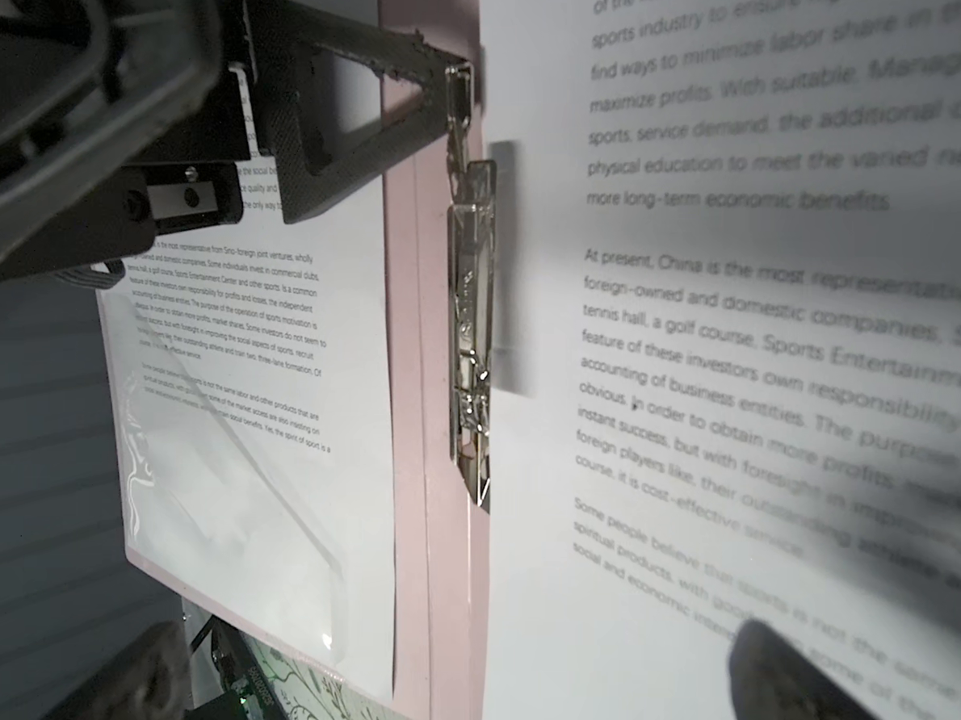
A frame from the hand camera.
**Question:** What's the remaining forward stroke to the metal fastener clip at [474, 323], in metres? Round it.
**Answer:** It's 0.09m.

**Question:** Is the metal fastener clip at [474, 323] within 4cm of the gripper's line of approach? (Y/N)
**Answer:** Y

